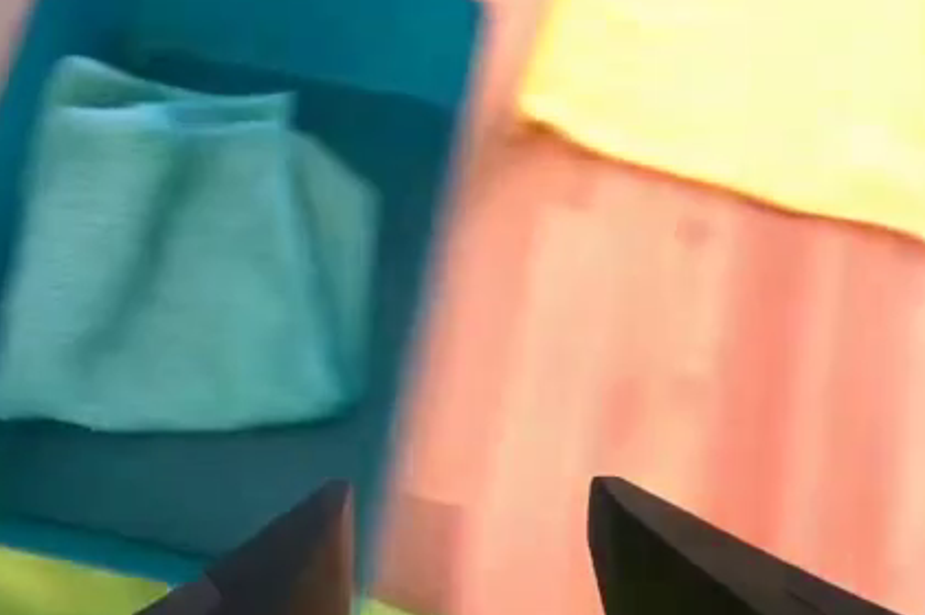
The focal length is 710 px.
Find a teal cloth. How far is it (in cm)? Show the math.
Pixel: (187, 291)
Opposite edges: (20, 234), (368, 296)
Size in pixels = sqrt((368 - 20)^2 + (296 - 234)^2) = 353 px
True size: about 14.5 cm
Distance from the camera = focal length * true size / size in pixels = 710 * 14.5 / 353 = 29.2 cm
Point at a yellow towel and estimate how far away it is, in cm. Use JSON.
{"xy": [882, 104], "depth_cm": 34.2}
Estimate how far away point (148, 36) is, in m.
0.35
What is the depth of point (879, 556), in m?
0.30
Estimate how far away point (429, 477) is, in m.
0.31
